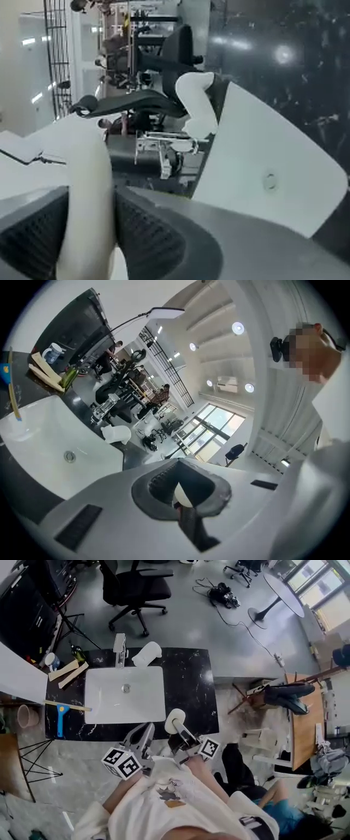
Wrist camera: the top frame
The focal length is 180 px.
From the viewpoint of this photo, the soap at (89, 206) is 94 mm away.
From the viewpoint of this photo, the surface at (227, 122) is 421 mm away.
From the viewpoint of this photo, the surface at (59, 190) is 87 mm away.
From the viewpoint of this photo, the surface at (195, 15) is 1847 mm away.
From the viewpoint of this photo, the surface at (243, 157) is 378 mm away.
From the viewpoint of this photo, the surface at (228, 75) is 397 mm away.
